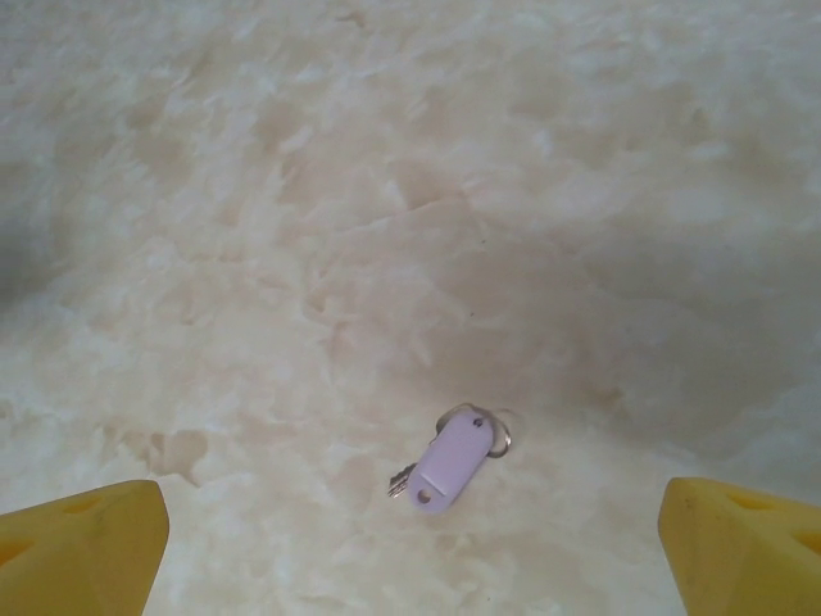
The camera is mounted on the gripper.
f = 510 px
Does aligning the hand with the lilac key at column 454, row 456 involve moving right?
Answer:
yep
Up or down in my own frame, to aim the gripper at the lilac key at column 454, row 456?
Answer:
down
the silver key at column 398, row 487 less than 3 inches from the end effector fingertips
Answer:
nope
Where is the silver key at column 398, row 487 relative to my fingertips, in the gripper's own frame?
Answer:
left by 6 millimeters, then down by 97 millimeters, then forward by 102 millimeters
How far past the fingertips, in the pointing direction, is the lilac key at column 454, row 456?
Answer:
104 millimeters
